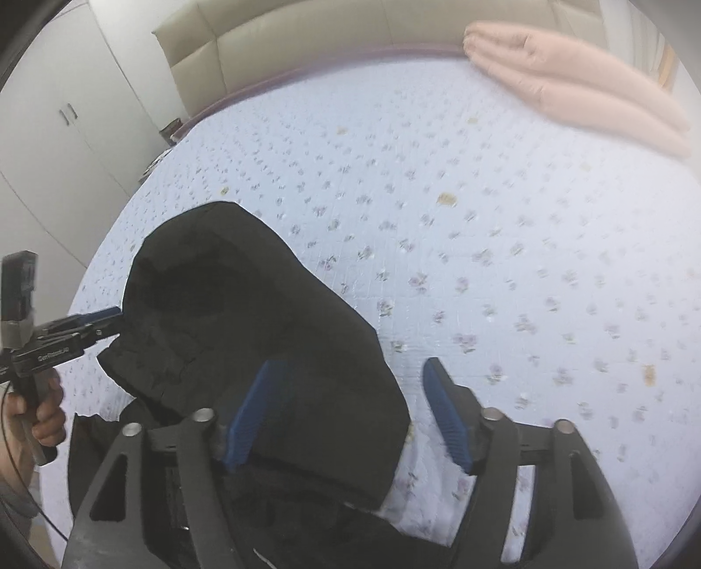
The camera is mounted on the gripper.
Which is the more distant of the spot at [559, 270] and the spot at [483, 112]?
I'd go with the spot at [483, 112].

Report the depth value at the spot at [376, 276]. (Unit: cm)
I'd say 22.0 cm.

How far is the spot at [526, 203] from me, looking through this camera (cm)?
Approximately 21.9 cm.

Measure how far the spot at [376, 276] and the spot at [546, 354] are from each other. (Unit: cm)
I'd say 14.7 cm.

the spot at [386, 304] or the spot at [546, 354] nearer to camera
The spot at [546, 354] is in front.

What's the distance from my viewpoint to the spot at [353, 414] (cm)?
That's 15.5 cm.

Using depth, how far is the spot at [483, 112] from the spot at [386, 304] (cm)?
Approximately 39.0 cm.

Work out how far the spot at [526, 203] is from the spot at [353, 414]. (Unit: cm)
~25.0 cm

